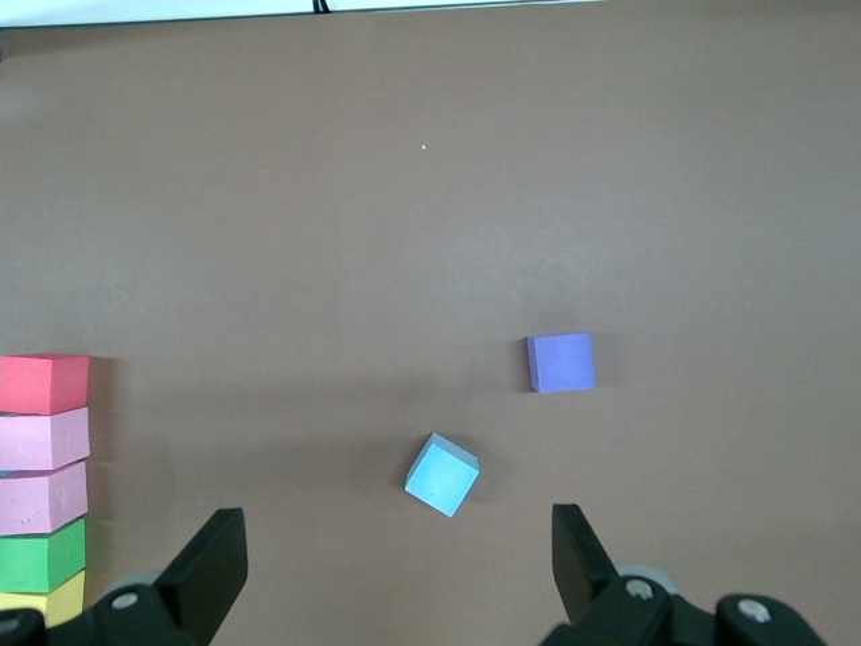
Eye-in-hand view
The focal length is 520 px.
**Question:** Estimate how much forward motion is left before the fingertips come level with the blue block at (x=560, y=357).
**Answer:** 38.8 cm

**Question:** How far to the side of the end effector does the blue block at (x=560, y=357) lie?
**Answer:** 14.9 cm right

